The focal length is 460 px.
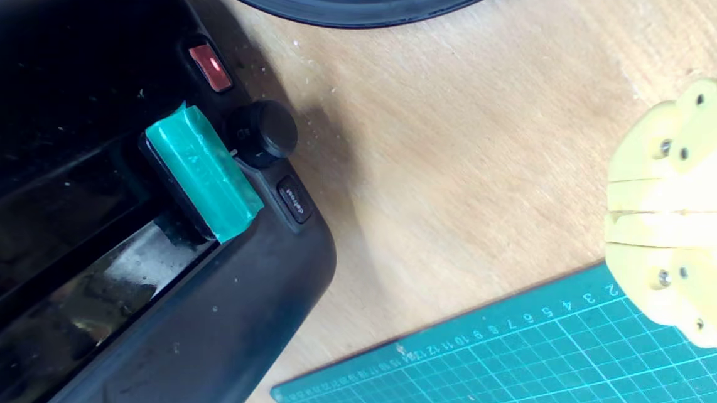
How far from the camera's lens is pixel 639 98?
0.225 meters

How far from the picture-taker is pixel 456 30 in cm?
24.3

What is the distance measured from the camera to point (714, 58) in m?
0.206

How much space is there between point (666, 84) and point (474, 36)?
90 millimetres

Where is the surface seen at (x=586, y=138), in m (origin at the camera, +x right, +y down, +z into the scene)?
(0.116, -0.032, 0.243)

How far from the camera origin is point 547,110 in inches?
9.60

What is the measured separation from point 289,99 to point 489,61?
4.81 inches

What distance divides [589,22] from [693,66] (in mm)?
49

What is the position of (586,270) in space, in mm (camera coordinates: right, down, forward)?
(133, 41, 277)

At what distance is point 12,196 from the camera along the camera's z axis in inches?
6.35

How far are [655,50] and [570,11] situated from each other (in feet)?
0.134

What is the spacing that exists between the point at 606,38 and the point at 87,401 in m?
0.260

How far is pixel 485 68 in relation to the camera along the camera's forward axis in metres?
0.246

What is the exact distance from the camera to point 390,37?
0.843 ft

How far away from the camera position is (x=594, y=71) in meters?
0.227

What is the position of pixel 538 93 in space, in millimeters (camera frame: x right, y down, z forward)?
(91, -54, 242)

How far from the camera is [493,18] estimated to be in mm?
234
